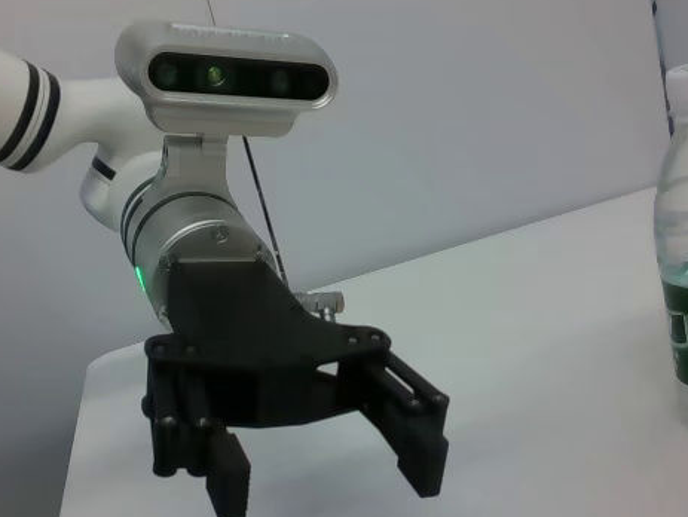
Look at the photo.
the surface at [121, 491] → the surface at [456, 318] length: 28.2 centimetres
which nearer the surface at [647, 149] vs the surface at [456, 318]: the surface at [456, 318]
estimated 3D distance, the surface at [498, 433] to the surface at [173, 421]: 24.8 centimetres
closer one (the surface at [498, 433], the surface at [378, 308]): the surface at [498, 433]
